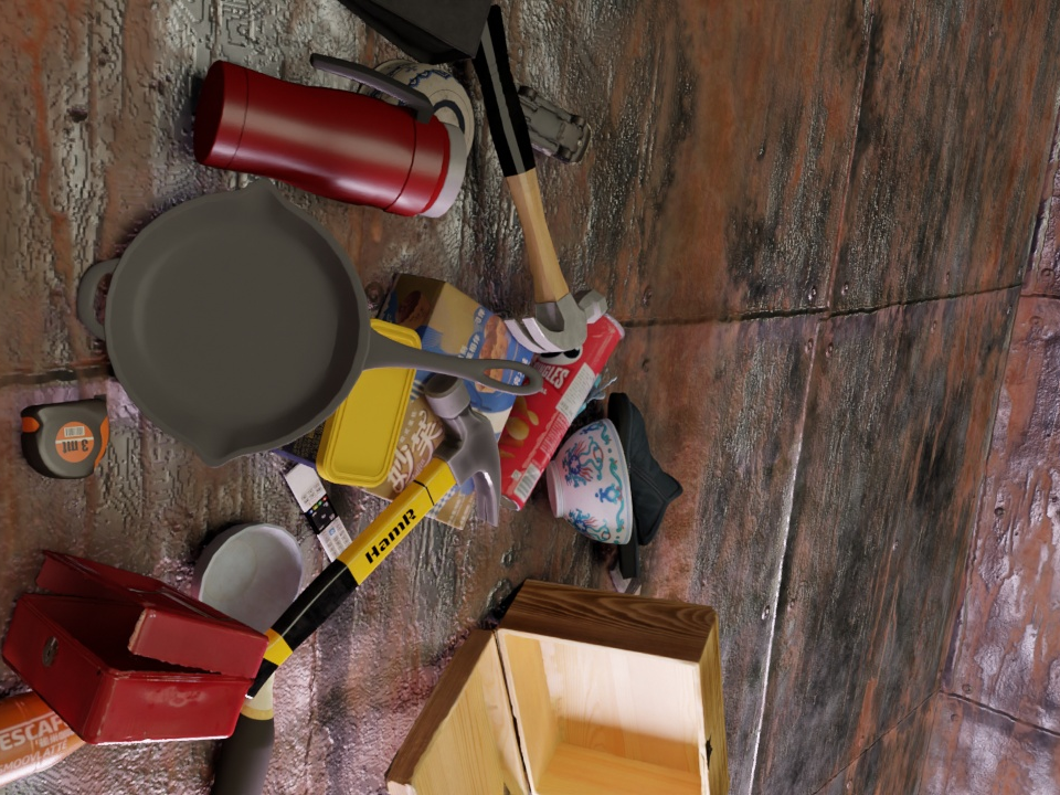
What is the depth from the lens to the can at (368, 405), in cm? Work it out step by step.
Opposite edges: (410, 328), (339, 484)
Physical size across the view ≈ 14.5 cm
Size in the image = sqrt((410 - 339)^2 + (484 - 328)^2) = 171 px
Focal length ≈ 1010 px
Distance from the camera = focal length * physical size / size in the image = 1010 * 14.5 / 171 = 85.6 cm
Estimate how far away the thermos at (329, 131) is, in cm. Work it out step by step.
Opposite edges: (196, 106), (465, 174)
Physical size across the view ≈ 21.2 cm
Size in the image = sqrt((465 - 196)^2 + (174 - 106)^2) = 277 px
Distance from the camera = focal length * physical size / size in the image = 1010 * 21.2 / 277 = 77.3 cm
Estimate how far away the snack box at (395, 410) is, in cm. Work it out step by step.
Opposite edges: (463, 292), (384, 499)
Physical size across the view ≈ 21.2 cm
Size in the image = sqrt((463 - 384)^2 + (499 - 292)^2) = 222 px
Distance from the camera = focal length * physical size / size in the image = 1010 * 21.2 / 222 = 96.5 cm
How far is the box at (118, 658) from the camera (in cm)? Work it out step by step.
Opposite edges: (10, 616), (241, 709)
Physical size across the view ≈ 18.1 cm
Size in the image = sqrt((241 - 10)^2 + (709 - 616)^2) = 249 px
Distance from the camera = focal length * physical size / size in the image = 1010 * 18.1 / 249 = 73.4 cm
